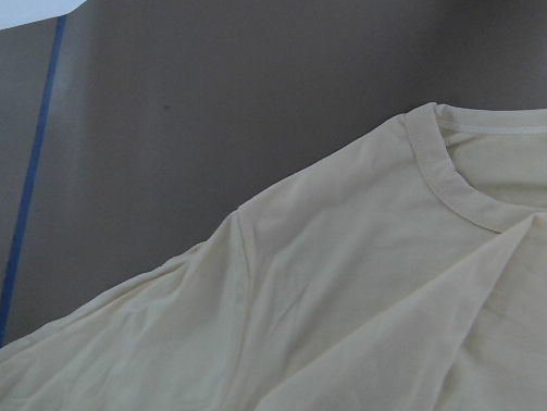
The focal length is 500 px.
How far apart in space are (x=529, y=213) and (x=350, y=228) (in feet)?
0.327

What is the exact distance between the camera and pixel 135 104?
39.8 cm

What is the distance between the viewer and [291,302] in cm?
30.7

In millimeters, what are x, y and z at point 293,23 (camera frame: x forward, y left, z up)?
(375, -15, 136)

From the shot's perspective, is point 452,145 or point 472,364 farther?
point 452,145

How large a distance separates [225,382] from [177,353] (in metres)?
0.038

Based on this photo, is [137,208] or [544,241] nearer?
[544,241]

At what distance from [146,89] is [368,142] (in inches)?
7.35

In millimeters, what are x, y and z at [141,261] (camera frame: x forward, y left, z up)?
(351, 92, -39)

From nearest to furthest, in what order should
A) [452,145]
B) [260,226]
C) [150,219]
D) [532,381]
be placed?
[532,381] → [452,145] → [260,226] → [150,219]

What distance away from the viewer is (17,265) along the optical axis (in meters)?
0.383

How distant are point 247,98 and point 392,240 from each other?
14.9cm

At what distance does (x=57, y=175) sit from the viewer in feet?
1.314

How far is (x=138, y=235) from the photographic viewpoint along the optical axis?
0.358 meters

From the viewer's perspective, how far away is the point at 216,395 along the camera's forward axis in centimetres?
30.3

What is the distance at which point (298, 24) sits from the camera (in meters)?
0.373

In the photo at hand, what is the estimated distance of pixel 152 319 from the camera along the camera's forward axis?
0.332 metres

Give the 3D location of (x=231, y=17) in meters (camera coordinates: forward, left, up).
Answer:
(0.396, 0.034, 0.148)

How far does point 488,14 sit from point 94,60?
12.26 inches

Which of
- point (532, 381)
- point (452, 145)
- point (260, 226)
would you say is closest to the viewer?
point (532, 381)

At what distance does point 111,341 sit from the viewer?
33.6cm

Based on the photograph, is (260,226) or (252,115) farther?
(252,115)

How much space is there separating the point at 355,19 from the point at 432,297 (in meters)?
0.203
